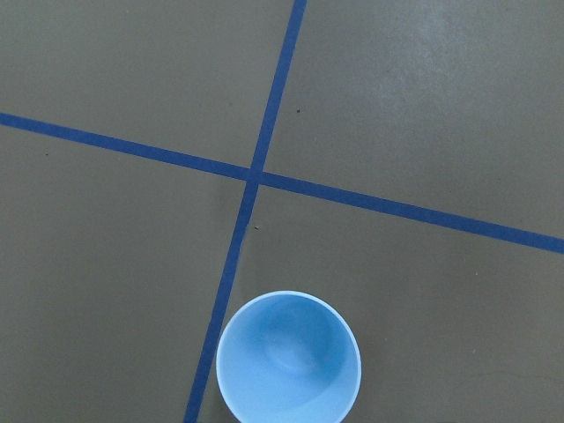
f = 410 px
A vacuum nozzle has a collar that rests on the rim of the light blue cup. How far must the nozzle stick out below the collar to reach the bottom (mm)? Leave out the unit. 80
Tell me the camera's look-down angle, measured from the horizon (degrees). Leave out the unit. 81
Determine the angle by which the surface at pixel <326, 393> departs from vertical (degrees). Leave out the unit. 7
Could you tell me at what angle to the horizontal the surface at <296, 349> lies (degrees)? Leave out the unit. 1
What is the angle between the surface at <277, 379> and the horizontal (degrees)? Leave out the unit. 80
